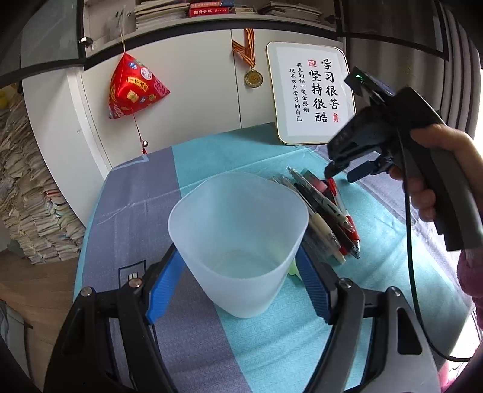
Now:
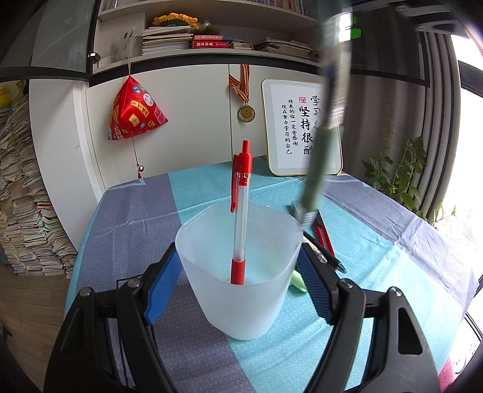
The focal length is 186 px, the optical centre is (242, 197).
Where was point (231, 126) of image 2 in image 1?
[238, 92]
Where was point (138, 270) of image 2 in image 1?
[139, 256]
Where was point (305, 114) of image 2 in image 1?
[316, 78]
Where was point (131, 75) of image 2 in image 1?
[126, 51]
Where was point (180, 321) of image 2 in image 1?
[179, 312]
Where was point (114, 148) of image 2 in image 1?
[117, 126]
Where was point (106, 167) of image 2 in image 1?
[110, 146]
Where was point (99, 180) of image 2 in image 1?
[104, 159]
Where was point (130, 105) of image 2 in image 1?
[127, 82]
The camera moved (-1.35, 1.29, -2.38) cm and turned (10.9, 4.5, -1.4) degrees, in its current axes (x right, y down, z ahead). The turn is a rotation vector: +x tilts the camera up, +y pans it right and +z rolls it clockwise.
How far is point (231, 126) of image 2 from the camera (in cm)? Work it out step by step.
Match in image 1: (238, 92)
Lens distortion: too large to triangulate
Depth by eye ≈ 64.9 cm
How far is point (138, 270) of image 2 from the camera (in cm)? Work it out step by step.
Match in image 1: (139, 256)
Lens distortion: too large to triangulate
Depth by eye ≈ 18.1 cm
